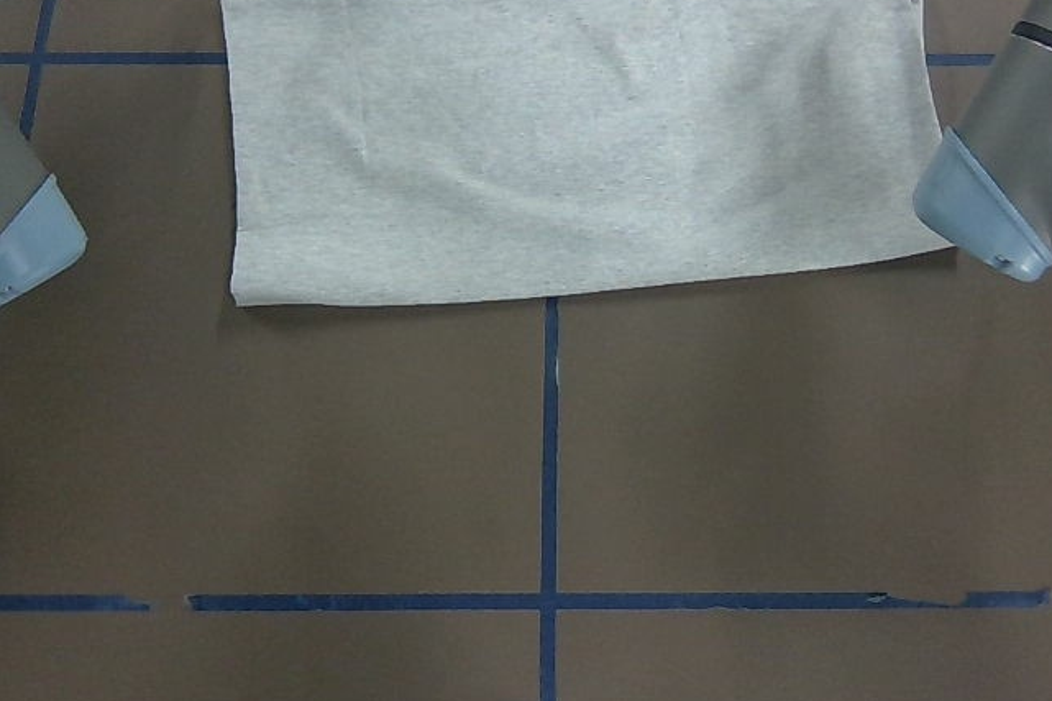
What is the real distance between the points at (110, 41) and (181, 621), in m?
0.44
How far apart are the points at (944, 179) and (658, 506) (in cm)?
32.9
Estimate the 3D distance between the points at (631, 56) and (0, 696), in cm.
61.2
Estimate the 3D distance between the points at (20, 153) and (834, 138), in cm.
54.6
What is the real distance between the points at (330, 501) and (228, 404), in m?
0.10
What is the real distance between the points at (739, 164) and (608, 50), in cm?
13.7
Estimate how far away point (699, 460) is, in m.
0.79
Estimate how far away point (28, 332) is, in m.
0.82
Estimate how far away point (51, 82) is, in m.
0.89
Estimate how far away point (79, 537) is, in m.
0.77
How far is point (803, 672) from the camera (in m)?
0.74
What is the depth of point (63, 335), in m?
0.82
